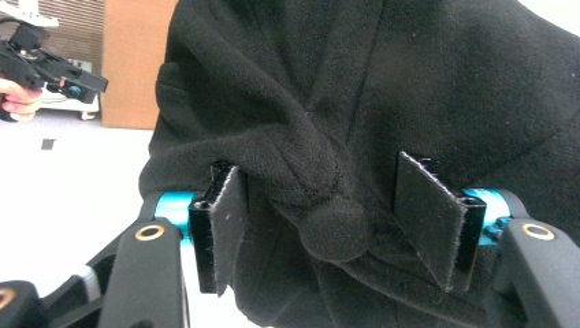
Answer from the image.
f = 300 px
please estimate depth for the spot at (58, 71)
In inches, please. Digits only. 17.8
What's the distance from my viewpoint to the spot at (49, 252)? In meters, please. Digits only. 0.411
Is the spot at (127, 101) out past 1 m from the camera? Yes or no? yes
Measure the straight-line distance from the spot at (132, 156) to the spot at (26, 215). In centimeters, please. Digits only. 24.0
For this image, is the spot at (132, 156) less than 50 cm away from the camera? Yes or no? no
